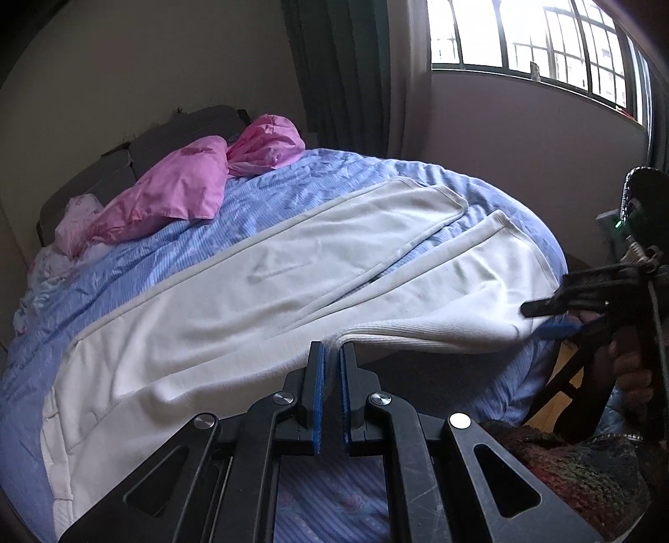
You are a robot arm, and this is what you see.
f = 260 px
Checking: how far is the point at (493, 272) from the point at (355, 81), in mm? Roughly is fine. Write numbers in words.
One thousand seven hundred forty millimetres.
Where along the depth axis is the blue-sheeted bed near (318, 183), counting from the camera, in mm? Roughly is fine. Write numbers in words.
Six hundred twenty-six millimetres.
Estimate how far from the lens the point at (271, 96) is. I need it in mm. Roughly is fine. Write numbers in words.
One thousand seven hundred sixty-five millimetres.
